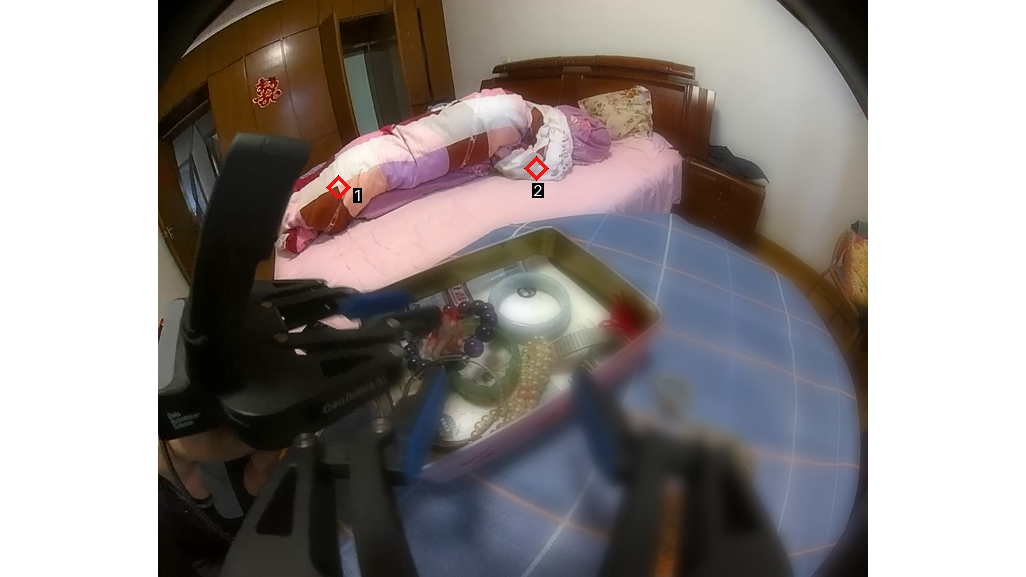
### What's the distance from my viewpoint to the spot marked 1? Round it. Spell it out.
seventy centimetres

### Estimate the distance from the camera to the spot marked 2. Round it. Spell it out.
eighty-six centimetres

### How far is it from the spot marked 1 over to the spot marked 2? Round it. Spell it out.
sixty-seven centimetres

